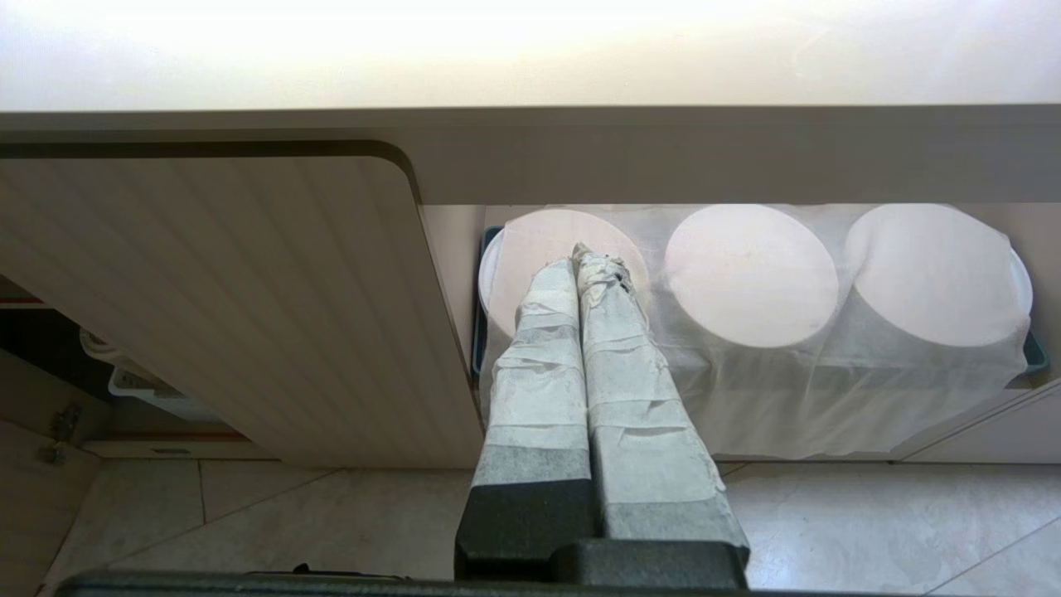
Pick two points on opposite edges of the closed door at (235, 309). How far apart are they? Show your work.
Real size ≈ 39.5 cm
Edges: (51, 306), (447, 313)
Size in pixels = sqrt((447 - 51)^2 + (313 - 306)^2) = 396 px
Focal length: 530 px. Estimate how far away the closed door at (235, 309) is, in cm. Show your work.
Distance = focal length * real size / size in pixels = 530 * 39.5 / 396 = 52.9 cm
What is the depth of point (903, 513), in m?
1.034
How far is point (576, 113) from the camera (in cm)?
32.6
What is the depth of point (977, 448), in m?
1.012
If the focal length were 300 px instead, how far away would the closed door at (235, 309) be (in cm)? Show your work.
Distance = focal length * real size / size in pixels = 300 * 39.5 / 396 = 29.9 cm
